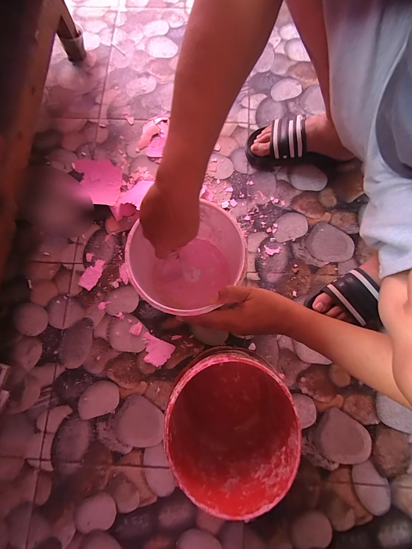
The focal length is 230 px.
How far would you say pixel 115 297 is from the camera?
1.696 ft

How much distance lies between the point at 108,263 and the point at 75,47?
616 mm

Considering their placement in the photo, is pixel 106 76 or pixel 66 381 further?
pixel 106 76

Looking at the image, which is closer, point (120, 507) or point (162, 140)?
point (120, 507)

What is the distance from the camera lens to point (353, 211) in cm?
54.8

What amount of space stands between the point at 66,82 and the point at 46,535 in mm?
1062

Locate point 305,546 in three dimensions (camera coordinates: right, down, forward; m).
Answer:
(0.182, 0.498, 0.421)

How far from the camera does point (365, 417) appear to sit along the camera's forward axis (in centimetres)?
46.0

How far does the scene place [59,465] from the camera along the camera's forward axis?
45.4cm

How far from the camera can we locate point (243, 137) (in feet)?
1.951

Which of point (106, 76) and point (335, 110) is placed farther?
point (106, 76)

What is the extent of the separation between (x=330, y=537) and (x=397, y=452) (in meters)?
0.198

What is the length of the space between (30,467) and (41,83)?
2.632ft

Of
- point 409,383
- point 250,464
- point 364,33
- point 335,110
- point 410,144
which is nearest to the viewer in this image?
point 409,383

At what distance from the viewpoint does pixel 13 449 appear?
1.512 feet

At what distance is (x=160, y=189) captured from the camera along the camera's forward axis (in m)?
0.268

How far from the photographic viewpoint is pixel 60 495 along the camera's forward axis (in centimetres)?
44.5

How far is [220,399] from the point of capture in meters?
0.470

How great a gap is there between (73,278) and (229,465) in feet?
1.562

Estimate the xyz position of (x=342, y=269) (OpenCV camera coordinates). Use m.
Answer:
(0.309, -0.011, 0.520)

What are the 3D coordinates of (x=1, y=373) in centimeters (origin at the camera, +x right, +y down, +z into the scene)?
(-40.4, 19.5, 45.5)

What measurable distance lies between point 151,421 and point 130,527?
0.598 feet

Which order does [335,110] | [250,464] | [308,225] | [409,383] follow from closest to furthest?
[409,383] → [250,464] → [335,110] → [308,225]
